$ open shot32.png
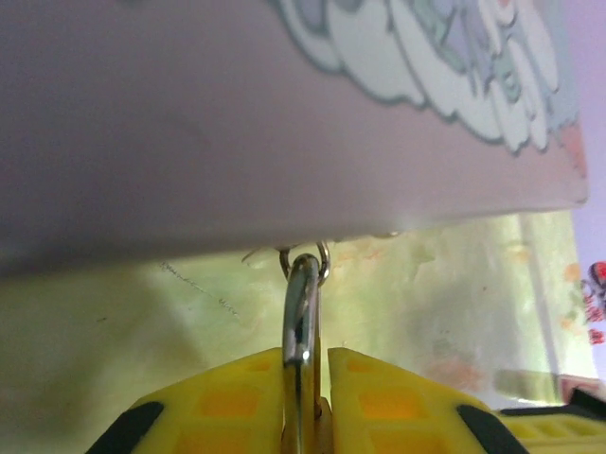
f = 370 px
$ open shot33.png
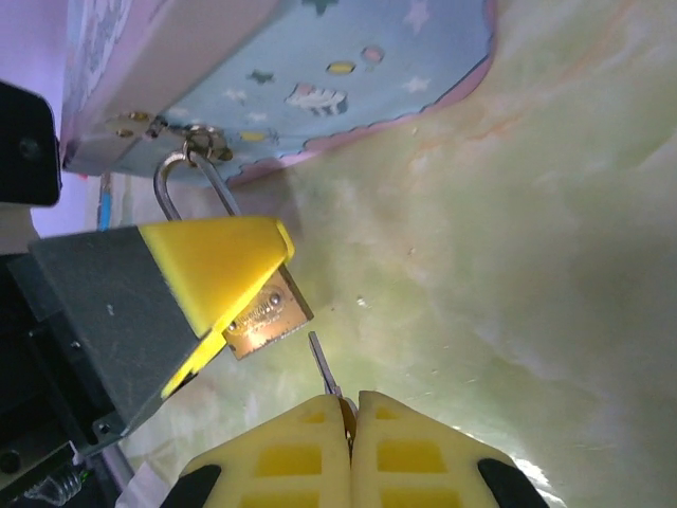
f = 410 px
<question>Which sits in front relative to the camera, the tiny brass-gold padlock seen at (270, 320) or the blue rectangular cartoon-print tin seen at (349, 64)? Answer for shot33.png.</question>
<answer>The blue rectangular cartoon-print tin is closer to the camera.</answer>
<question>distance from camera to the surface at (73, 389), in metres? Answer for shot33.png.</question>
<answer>About 0.124 metres.</answer>
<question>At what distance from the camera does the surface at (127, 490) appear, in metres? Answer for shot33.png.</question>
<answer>Approximately 0.328 metres.</answer>
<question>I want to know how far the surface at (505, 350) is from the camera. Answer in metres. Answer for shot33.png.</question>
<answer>That's 0.097 metres.</answer>
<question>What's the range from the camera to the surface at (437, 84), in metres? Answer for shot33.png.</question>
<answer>The camera is 0.104 metres from the surface at (437, 84).</answer>
